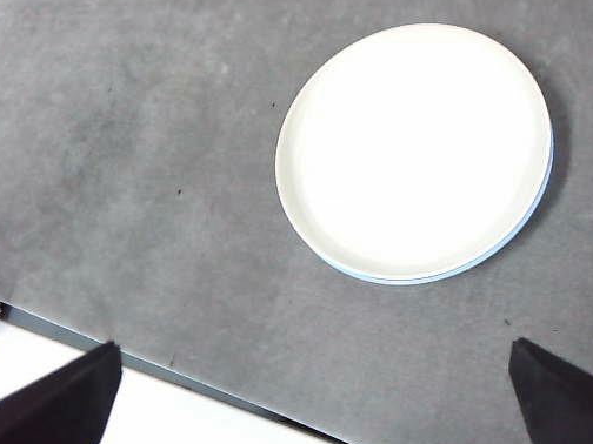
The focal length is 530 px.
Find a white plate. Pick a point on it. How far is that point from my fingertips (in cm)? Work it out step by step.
Where the fingertips would meet: at (319, 356), depth: about 12.3 cm
White plate: at (414, 160), depth: about 41.3 cm
Ahead = object depth - fingertip depth = 41.3 - 12.3 = 29.0 cm
Right of the fingertips: about 7.6 cm
Down from the fingertips: about -8.4 cm
Straight-line distance = sqrt(ahead^2 + right^2 + down^2) = sqrt(29.0^2 + 7.6^2 + (-8.4)^2) = 31.1 cm
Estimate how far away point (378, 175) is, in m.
0.420
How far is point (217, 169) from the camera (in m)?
0.490
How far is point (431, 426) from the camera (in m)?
0.349
